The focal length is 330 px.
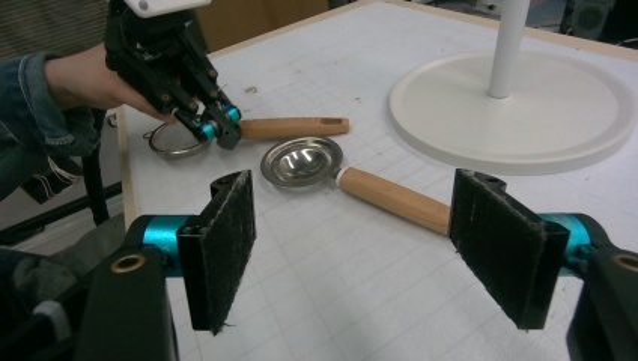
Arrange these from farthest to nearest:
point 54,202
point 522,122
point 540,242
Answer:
point 54,202 > point 522,122 > point 540,242

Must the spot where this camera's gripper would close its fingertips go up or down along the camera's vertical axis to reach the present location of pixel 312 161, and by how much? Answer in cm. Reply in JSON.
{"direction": "up", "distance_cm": 2.2}

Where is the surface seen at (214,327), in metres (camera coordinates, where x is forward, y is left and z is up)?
(0.074, 0.024, -0.034)

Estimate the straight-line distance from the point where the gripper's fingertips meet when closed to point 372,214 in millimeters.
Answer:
140

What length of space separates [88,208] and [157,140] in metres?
1.251

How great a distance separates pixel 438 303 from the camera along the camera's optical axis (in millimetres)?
189

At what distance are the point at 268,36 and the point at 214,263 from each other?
0.635 meters

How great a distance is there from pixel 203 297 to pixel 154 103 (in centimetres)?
25.2

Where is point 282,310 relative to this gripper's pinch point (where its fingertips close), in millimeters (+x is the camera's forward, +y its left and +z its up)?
(91, 32, -75)

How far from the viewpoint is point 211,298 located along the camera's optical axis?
7.2 cm

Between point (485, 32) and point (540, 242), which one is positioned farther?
point (485, 32)

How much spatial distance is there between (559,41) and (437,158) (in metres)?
0.275

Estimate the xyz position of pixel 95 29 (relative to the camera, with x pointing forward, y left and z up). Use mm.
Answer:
(2137, 1474, 990)

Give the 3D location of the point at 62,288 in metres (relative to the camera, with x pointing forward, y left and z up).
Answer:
(0.318, 0.252, -0.107)

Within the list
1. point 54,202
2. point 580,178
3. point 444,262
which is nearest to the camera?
point 444,262

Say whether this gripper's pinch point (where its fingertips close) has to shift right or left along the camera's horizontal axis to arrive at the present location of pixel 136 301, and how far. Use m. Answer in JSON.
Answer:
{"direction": "left", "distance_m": 0.040}

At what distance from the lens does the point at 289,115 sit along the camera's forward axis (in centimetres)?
37.9

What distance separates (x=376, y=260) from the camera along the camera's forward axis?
0.712 ft

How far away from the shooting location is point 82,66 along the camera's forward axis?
0.295 metres

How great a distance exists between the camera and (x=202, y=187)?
1.013 feet

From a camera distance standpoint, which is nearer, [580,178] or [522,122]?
[580,178]

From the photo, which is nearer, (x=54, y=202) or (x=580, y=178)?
(x=580, y=178)

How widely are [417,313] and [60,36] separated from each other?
2.731 meters

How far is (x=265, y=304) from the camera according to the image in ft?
0.683

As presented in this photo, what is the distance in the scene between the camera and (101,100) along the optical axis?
0.305 meters

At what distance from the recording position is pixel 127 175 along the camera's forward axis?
347 mm

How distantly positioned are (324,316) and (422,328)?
0.056 m
